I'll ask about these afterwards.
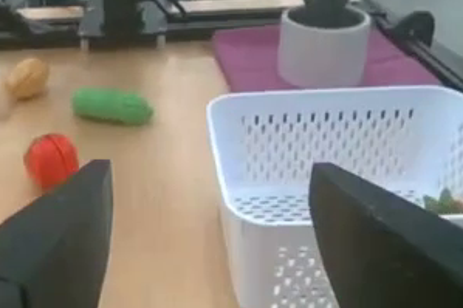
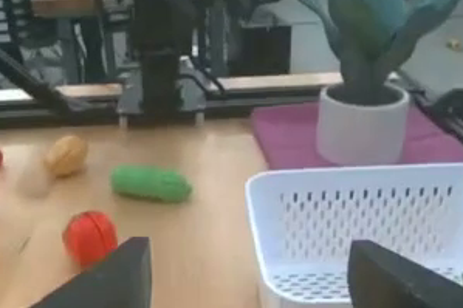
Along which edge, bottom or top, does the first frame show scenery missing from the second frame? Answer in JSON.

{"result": "bottom"}

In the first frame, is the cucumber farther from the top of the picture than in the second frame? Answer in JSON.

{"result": "no"}

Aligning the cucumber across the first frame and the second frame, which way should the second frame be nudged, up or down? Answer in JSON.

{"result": "up"}

